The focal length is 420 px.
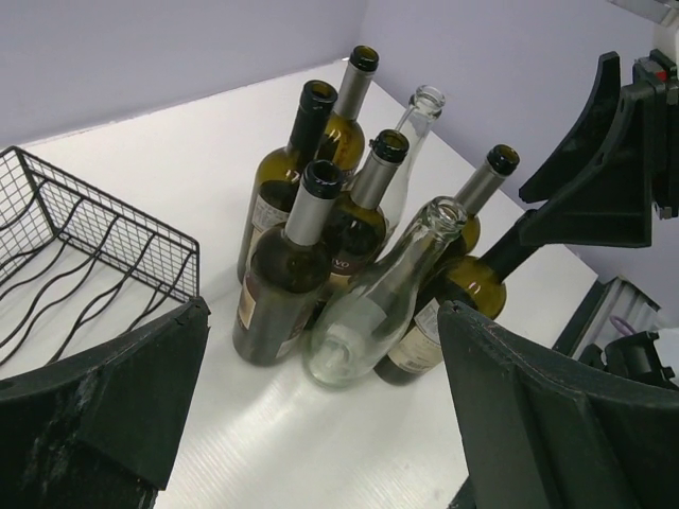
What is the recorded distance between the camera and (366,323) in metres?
0.39

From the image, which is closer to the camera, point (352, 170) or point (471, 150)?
point (352, 170)

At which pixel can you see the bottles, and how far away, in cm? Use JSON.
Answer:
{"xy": [324, 317], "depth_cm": 43.8}

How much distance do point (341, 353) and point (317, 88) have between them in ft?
0.86

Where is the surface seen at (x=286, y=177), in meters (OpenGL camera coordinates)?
(-0.052, 0.078, -0.393)

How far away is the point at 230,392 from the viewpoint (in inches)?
18.49

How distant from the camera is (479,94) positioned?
81.3 cm

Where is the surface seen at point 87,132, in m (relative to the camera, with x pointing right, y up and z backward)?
(-0.382, 0.191, -0.617)

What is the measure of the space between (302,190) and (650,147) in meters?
0.21

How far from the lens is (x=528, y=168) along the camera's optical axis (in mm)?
813

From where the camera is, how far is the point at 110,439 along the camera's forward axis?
0.287 ft

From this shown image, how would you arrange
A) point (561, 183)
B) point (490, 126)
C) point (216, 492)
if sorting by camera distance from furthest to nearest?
1. point (490, 126)
2. point (216, 492)
3. point (561, 183)

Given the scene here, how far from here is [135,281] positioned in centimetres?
50.9

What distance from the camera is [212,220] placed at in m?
0.59

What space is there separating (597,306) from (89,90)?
35.07 inches

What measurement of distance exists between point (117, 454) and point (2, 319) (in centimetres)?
47.0

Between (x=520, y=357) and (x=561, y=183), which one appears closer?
(x=520, y=357)

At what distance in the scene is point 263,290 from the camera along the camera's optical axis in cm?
36.1
